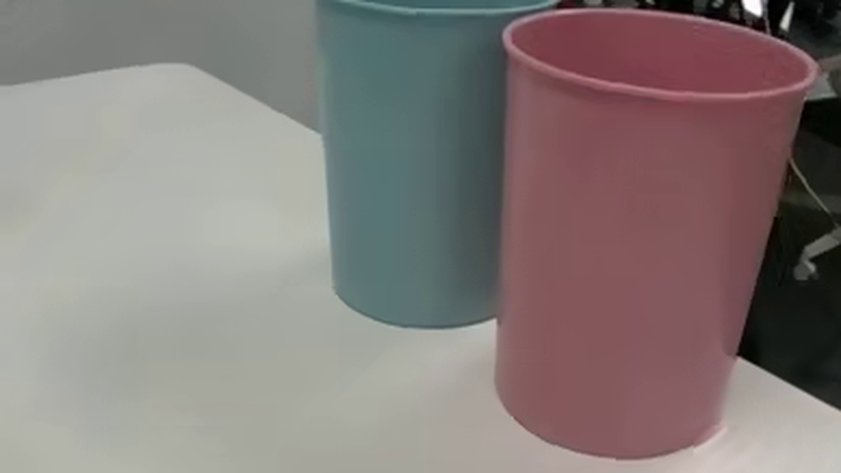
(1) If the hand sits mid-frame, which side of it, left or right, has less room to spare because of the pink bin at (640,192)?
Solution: Right.
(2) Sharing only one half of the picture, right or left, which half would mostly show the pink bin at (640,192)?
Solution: Right.
